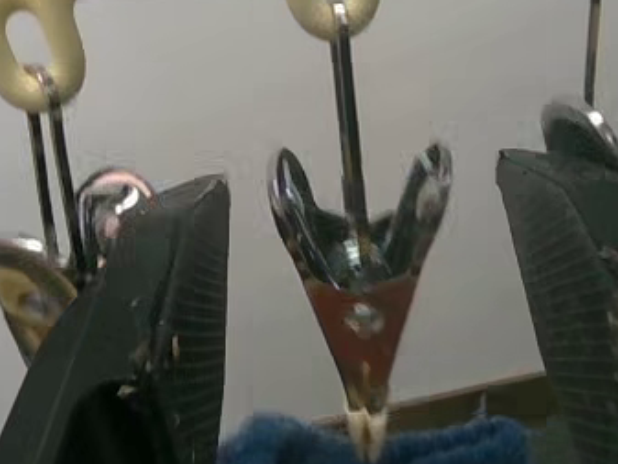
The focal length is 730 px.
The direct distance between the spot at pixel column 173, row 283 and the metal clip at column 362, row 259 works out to 42 mm.
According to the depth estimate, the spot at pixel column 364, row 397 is 132 mm from the camera.
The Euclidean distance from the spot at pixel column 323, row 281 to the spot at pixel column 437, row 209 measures 21 mm.
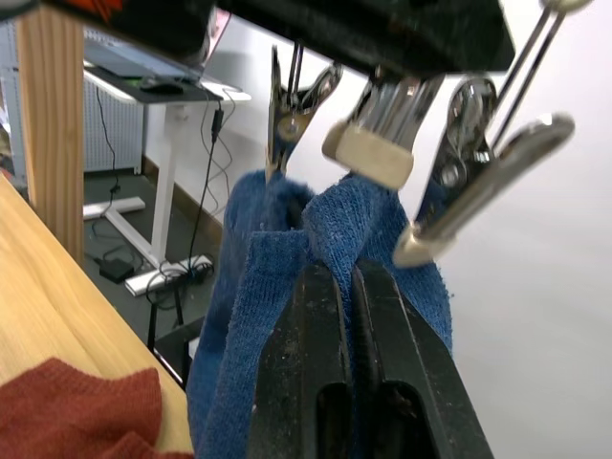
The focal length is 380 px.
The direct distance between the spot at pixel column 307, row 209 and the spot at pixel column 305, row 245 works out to 10 mm.
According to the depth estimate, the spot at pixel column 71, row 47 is 355 mm from the camera.
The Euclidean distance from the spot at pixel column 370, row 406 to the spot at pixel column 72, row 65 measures 427 mm.
